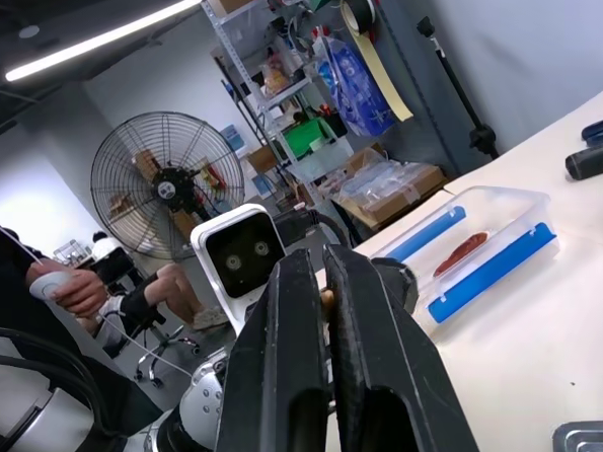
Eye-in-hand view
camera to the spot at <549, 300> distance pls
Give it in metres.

roughly 0.354 metres

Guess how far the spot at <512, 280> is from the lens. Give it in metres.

roughly 0.401 metres

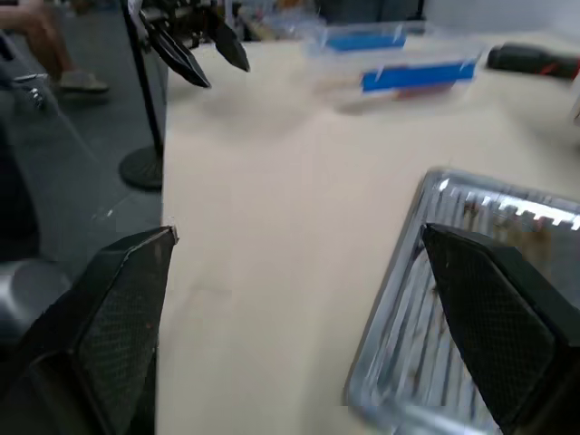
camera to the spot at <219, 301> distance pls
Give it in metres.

roughly 0.197 metres

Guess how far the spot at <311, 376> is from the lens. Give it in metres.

roughly 0.162 metres

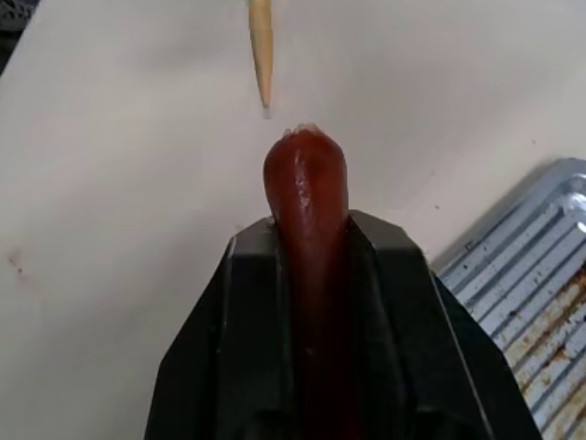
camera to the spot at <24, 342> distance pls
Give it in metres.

roughly 0.164 metres

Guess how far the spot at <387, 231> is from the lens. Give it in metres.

roughly 0.090 metres

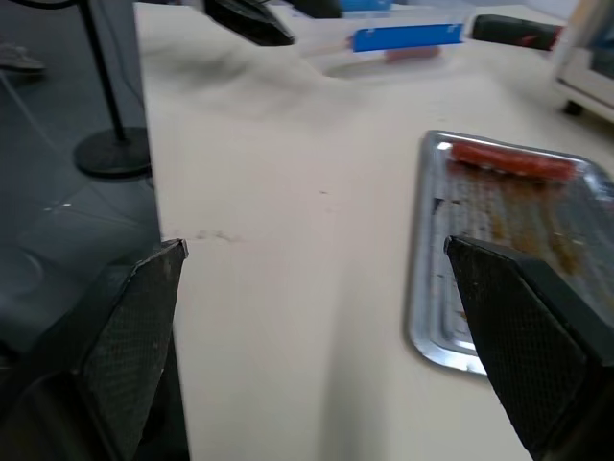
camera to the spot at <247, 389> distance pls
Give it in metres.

roughly 0.158 metres

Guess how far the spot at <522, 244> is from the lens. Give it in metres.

roughly 0.231 metres

